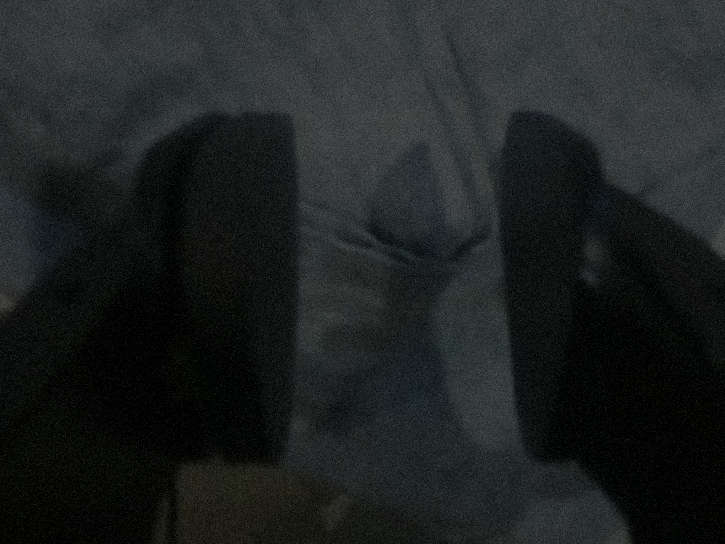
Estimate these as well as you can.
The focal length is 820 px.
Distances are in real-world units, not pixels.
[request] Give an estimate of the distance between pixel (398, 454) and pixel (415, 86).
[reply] Roughly 0.088 m.
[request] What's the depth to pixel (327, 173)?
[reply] Estimated at 0.187 m.
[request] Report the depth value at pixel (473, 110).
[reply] 0.184 m or so.
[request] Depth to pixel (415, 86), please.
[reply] That's 0.180 m.
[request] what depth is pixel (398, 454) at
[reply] The depth is 0.201 m.
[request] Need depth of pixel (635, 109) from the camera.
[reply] Estimated at 0.191 m.
